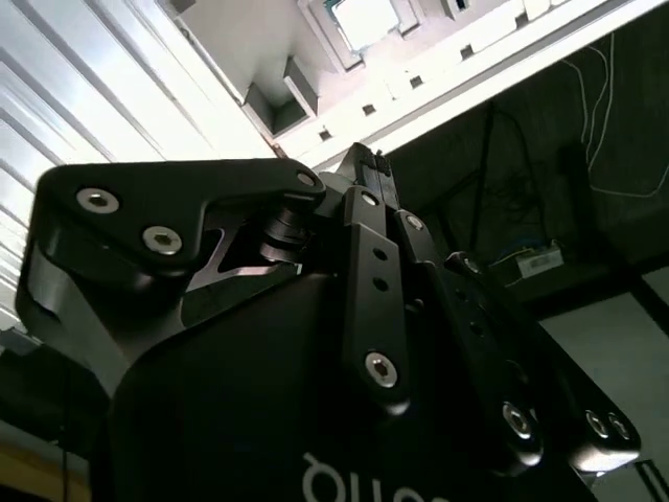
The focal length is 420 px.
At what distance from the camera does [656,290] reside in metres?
1.596

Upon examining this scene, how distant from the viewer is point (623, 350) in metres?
1.587

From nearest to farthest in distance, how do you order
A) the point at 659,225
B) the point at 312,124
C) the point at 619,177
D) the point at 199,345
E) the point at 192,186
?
the point at 199,345
the point at 192,186
the point at 312,124
the point at 619,177
the point at 659,225

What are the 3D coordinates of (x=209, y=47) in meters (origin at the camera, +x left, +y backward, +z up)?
(0.084, -0.281, 0.138)

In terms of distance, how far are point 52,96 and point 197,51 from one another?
117 mm

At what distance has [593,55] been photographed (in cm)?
109.4

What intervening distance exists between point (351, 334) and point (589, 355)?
1.907m

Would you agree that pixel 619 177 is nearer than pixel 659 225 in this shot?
Yes

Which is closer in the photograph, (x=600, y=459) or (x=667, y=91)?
(x=600, y=459)

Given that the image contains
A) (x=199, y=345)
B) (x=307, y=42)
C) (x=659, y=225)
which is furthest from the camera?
(x=659, y=225)

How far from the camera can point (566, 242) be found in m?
1.496

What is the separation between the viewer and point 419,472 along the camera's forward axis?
0.066 metres

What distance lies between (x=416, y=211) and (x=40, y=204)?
1.357 m

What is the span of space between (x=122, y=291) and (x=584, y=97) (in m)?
1.398

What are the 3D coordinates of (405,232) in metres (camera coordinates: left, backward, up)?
(-0.023, -0.129, 0.005)

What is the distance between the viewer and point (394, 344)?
77 millimetres

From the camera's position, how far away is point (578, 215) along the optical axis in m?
1.426

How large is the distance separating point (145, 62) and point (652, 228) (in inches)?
68.87

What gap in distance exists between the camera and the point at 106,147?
1.090 ft

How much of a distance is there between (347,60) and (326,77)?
0.89 inches

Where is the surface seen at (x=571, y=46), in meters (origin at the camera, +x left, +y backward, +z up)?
(-0.171, -0.293, 0.145)

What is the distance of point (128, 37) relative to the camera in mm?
281

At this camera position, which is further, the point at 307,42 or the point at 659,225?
the point at 659,225
